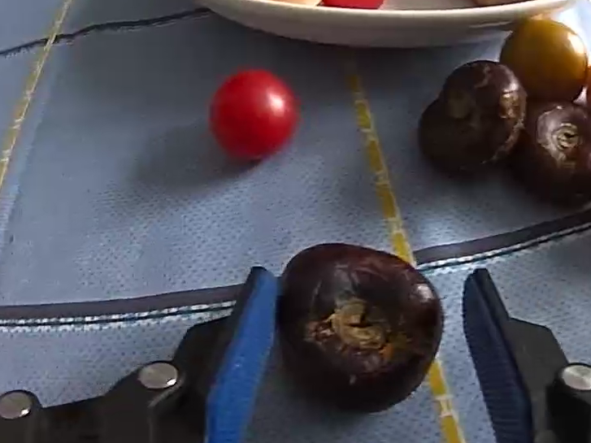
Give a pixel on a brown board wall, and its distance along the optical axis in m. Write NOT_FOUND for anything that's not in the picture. NOT_FOUND
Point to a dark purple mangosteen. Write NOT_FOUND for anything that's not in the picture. x=360, y=327
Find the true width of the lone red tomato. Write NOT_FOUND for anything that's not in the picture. about 0.031 meters
